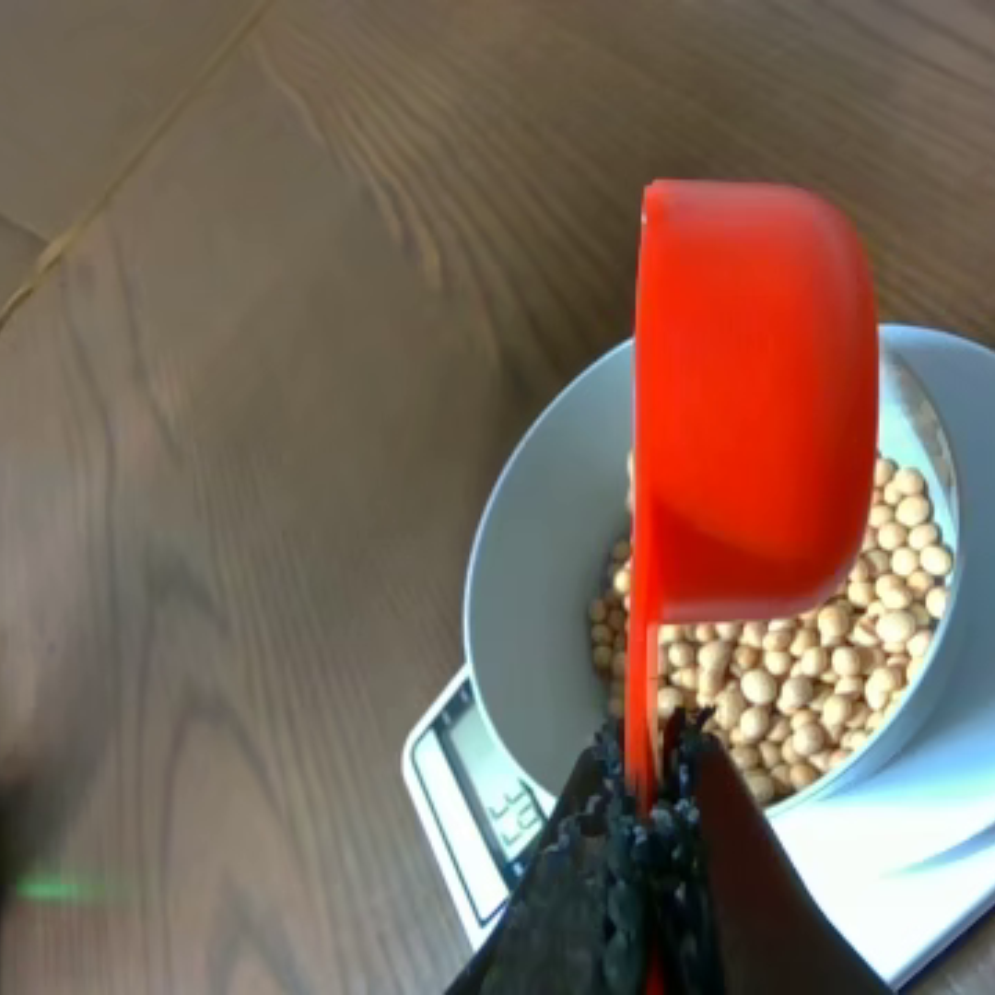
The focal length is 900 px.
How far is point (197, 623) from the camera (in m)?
0.441
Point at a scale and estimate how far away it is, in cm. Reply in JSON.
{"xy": [916, 847], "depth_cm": 18.6}
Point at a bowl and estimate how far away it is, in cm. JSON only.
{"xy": [554, 526], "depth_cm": 23.8}
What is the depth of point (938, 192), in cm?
29.9
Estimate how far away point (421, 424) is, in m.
0.404
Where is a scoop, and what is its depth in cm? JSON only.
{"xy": [755, 299], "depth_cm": 10.0}
